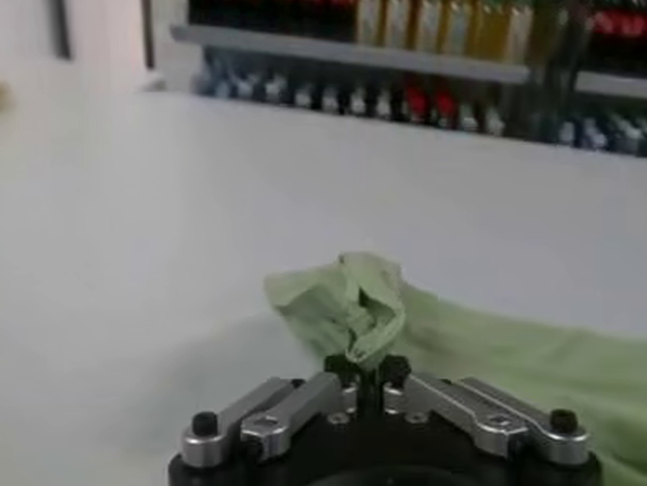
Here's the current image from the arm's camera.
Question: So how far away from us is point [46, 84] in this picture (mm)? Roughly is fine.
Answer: 608 mm.

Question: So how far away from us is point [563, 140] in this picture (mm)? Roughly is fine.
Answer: 1373 mm.

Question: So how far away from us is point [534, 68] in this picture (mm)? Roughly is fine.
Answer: 1276 mm.

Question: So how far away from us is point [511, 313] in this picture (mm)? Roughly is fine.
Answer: 341 mm.

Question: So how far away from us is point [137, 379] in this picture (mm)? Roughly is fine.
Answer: 271 mm.

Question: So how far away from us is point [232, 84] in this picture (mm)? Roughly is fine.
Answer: 1457 mm.

